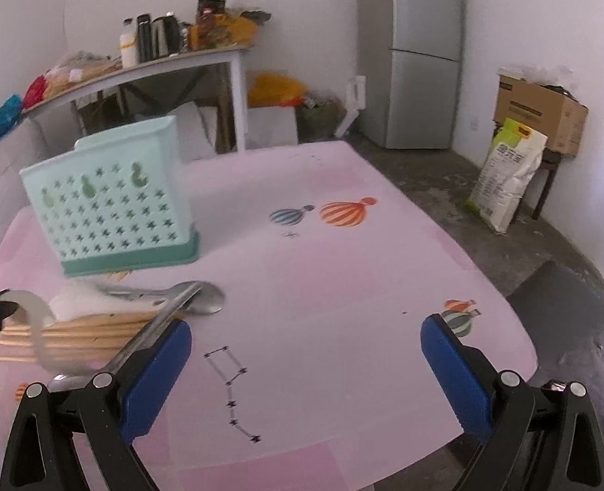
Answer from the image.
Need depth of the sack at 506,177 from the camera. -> about 101.1 centimeters
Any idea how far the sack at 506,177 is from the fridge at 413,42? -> about 110.7 centimeters
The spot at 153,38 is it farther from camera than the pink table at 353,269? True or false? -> true
